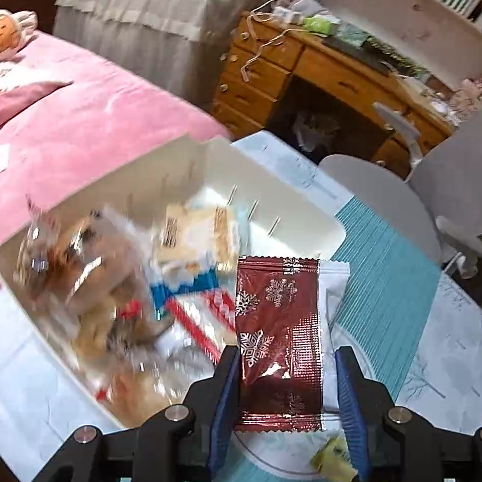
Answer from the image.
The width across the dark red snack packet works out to 30 mm.
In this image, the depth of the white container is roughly 399 mm.
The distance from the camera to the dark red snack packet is 124 mm.
